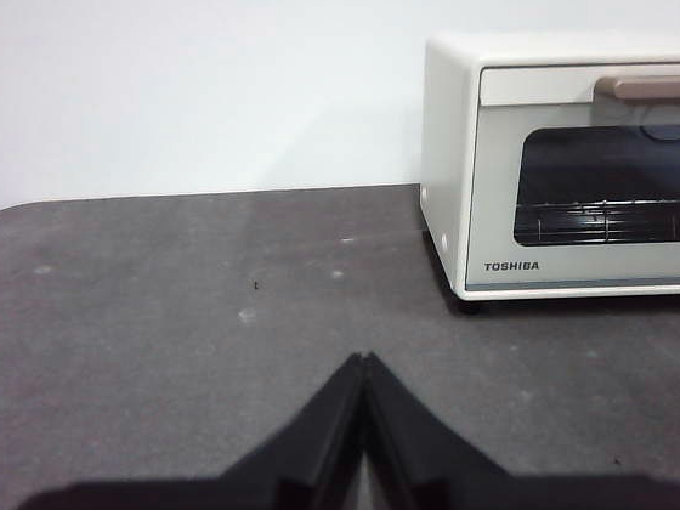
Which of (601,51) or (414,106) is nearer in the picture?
(601,51)

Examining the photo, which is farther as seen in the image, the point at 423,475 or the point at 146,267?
the point at 146,267

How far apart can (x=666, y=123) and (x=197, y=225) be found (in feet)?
1.536

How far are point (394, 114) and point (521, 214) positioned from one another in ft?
1.139

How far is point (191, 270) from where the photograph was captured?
0.530m

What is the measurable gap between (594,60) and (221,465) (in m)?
0.327

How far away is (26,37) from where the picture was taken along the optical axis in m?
0.639

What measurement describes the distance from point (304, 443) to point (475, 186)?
0.320m

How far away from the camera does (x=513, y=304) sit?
45.6 centimetres

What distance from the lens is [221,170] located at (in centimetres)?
71.3

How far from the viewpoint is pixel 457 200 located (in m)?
0.405

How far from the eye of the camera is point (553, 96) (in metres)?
0.350

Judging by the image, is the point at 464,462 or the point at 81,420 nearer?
the point at 464,462

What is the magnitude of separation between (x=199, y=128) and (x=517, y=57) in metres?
0.449

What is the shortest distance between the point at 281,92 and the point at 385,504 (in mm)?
636

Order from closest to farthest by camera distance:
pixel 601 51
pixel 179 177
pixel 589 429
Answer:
pixel 589 429, pixel 601 51, pixel 179 177

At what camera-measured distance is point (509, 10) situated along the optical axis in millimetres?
654

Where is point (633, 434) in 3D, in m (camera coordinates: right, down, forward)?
(0.172, 0.105, 0.318)

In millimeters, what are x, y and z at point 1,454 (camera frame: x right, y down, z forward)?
(-193, 115, 323)

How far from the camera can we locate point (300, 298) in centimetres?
47.6

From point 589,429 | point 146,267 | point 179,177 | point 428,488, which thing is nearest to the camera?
point 428,488

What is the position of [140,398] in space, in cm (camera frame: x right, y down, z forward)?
(-12.9, 9.3, 36.3)

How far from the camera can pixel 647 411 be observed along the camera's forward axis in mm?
336
